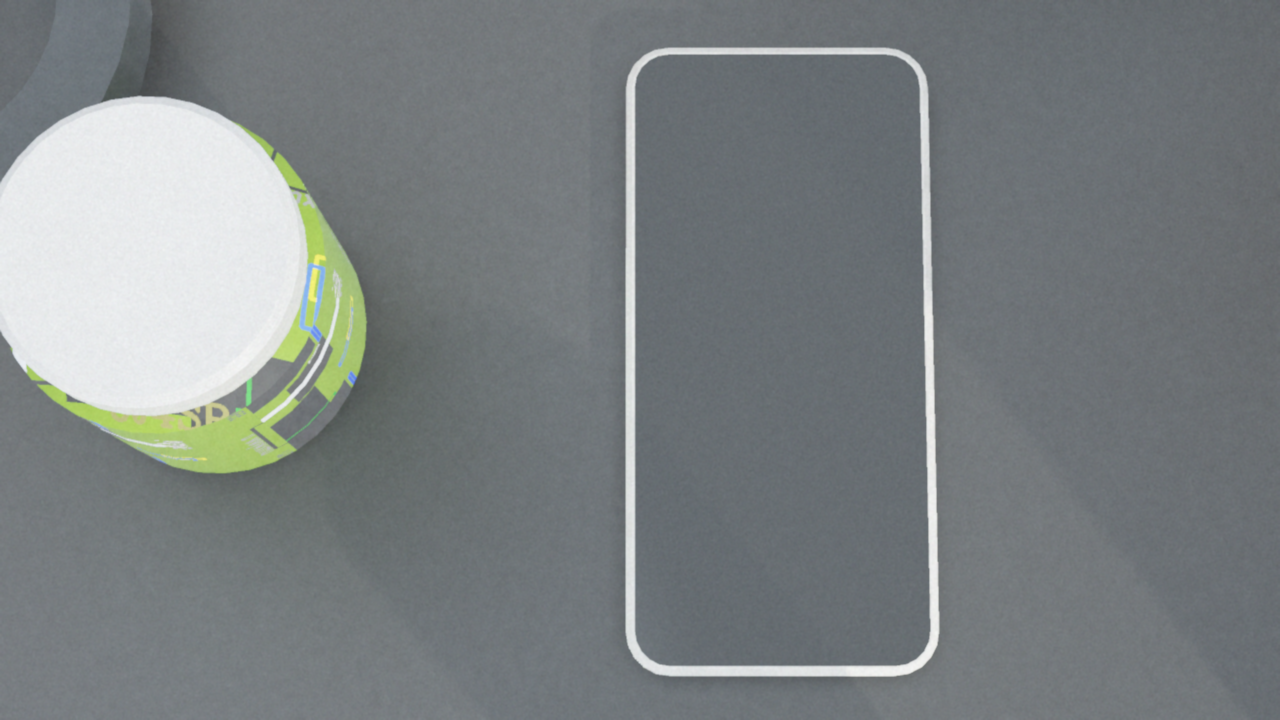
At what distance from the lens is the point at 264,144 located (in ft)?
1.620

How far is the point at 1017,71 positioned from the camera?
57.9cm

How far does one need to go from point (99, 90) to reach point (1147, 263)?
254mm

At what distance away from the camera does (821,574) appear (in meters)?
0.551

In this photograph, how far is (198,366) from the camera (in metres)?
0.467

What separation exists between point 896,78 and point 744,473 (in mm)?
103

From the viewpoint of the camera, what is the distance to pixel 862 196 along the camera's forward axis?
1.855 feet

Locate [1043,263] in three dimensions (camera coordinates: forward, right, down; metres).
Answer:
(0.571, 0.098, -0.023)

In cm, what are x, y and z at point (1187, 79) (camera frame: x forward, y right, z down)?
(57.9, 13.5, -6.9)

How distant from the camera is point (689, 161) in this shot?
1.860 ft

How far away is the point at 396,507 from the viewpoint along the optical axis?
0.562 m

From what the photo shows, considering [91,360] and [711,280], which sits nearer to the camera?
[91,360]

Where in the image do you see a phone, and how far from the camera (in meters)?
(779, 364), 0.559 meters

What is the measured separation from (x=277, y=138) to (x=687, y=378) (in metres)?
0.117

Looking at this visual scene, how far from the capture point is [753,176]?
566 millimetres

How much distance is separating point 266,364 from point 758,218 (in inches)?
5.40

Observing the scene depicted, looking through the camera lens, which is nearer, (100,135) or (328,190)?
(100,135)
